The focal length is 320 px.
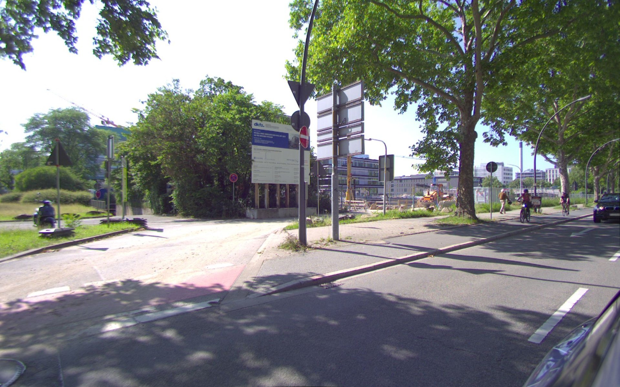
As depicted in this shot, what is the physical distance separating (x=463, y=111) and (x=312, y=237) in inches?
455

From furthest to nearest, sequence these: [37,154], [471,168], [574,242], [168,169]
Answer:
[37,154]
[168,169]
[471,168]
[574,242]

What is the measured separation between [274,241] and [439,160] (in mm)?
10301

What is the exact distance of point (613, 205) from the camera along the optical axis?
18073 mm

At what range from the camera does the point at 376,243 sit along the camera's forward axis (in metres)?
9.43

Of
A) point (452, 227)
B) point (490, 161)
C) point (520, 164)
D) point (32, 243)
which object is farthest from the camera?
point (520, 164)

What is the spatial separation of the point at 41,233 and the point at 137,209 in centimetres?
3407

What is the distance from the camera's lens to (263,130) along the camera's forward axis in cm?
2257

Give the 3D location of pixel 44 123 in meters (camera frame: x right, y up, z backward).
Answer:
(-63.29, 15.55, -77.55)

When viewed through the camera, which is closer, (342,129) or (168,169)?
(342,129)

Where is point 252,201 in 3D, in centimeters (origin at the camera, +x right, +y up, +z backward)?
(-391, -82, -2337)

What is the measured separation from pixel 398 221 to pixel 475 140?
5.63 m

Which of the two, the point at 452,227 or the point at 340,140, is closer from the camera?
the point at 340,140

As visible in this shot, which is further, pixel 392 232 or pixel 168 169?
pixel 168 169

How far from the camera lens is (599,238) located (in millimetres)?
11041

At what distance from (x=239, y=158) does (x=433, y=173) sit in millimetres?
12540

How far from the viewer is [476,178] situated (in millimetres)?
16446

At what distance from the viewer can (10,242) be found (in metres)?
8.42

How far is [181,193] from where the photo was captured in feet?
80.4

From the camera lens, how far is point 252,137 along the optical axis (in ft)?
73.0

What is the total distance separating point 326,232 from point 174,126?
52.5 ft

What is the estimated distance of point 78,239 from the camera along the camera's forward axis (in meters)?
9.38

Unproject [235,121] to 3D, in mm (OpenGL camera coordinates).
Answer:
(-4785, 4520, -21945)
